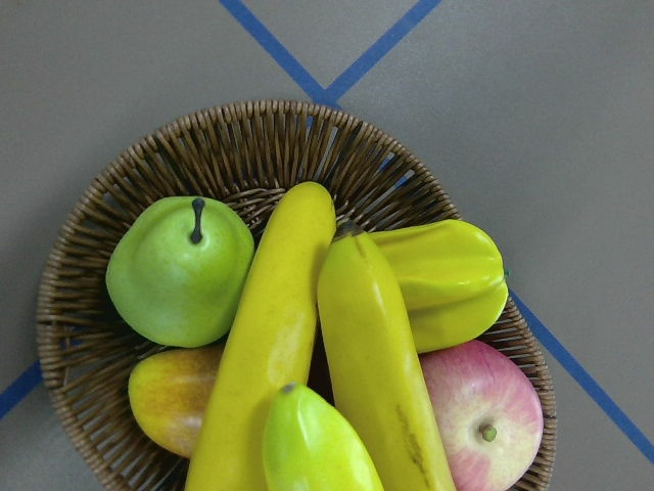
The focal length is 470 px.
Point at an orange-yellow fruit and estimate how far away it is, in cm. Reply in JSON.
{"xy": [169, 394], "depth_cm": 21.1}
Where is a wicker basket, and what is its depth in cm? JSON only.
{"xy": [254, 133], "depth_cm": 26.0}
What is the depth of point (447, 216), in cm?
26.9
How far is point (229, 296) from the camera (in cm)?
21.2
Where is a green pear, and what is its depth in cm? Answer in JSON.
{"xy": [179, 270], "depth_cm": 20.0}
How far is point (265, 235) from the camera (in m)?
0.216
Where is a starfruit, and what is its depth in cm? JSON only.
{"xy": [450, 276], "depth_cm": 21.3}
